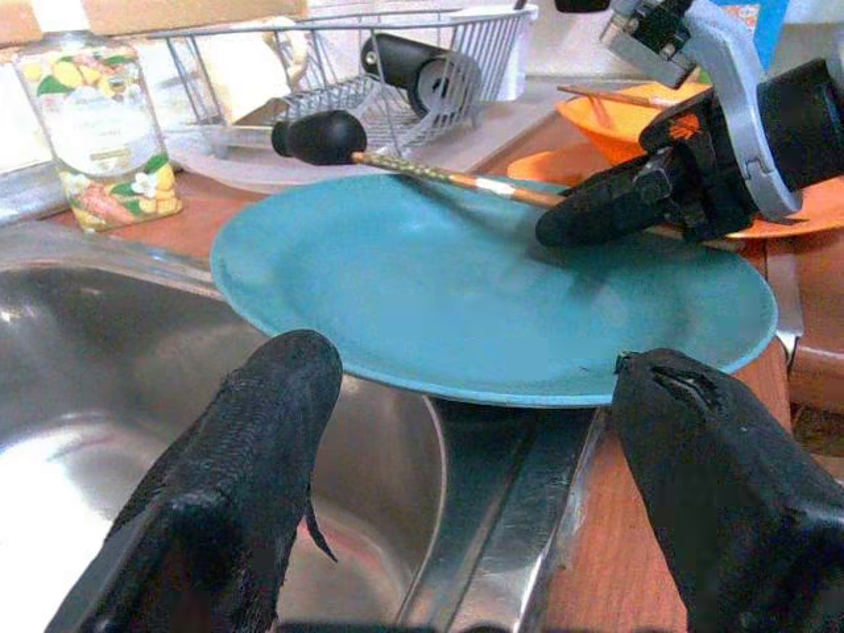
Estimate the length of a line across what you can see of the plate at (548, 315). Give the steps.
Actual span ≈ 20.3 cm
Edges: (218, 237), (746, 363)
Span in the image = sqrt((746 - 218)^2 + (363 - 237)^2) = 543 px
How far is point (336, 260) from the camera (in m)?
0.27
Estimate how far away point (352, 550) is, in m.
0.29
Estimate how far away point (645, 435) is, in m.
0.09
